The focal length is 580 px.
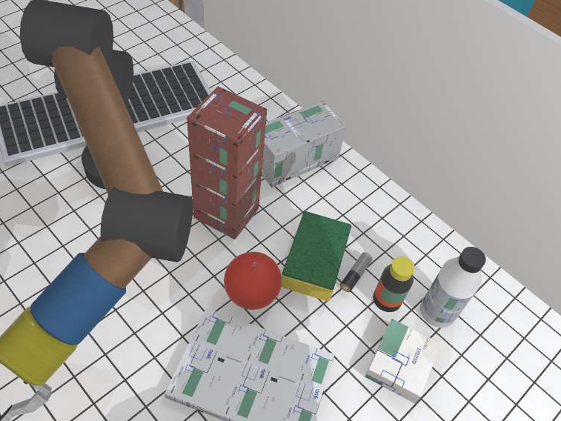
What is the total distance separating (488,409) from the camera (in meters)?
0.741

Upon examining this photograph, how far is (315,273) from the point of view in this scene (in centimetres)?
79.4

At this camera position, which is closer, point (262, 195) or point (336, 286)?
point (336, 286)

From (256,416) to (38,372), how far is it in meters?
0.257

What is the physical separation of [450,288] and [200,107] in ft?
1.274

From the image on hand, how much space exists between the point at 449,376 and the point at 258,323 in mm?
263

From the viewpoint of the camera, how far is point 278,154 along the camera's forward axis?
0.867m

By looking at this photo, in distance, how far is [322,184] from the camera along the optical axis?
0.940 metres

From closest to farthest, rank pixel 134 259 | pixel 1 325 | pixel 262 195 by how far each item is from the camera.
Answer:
pixel 134 259 < pixel 1 325 < pixel 262 195

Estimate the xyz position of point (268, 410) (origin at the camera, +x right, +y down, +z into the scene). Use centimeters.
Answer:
(-1.4, 24.3, 70.6)

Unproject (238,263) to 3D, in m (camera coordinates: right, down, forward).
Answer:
(-0.055, 0.070, 0.762)

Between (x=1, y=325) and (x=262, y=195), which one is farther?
(x=262, y=195)

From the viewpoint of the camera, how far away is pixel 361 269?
0.831m

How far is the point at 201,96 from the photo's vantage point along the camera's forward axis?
1.015 m

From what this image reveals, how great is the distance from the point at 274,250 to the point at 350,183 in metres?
0.184

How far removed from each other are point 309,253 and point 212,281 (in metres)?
0.143

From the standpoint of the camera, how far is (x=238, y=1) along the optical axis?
1.559 m

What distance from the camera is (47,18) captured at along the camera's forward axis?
639mm

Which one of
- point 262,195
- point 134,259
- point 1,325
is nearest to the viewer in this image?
point 134,259

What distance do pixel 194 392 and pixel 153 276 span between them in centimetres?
18.3

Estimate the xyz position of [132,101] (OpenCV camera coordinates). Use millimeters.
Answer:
(-254, -186, 993)

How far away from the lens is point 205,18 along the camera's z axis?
1.727m
